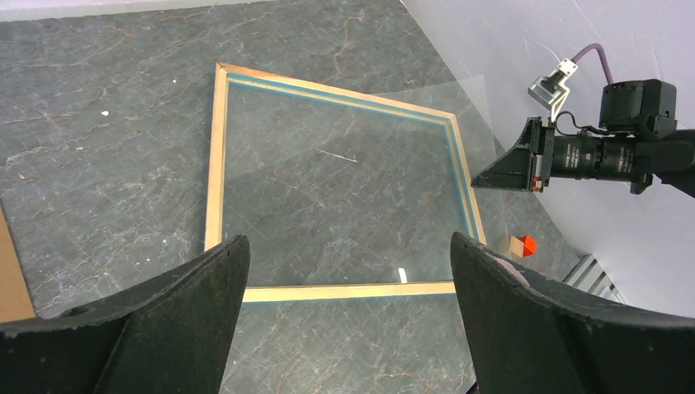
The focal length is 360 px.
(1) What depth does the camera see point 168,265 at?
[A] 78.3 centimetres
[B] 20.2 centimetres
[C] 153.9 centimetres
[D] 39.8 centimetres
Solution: [D] 39.8 centimetres
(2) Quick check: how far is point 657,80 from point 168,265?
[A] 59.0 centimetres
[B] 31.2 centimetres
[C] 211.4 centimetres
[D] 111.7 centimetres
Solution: [A] 59.0 centimetres
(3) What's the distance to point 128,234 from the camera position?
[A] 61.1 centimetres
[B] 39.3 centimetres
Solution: [B] 39.3 centimetres
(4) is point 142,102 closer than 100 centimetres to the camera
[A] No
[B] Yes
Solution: [B] Yes
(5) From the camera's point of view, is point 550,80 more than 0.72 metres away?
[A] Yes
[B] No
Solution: [B] No
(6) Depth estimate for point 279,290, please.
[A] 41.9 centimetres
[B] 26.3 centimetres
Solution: [A] 41.9 centimetres
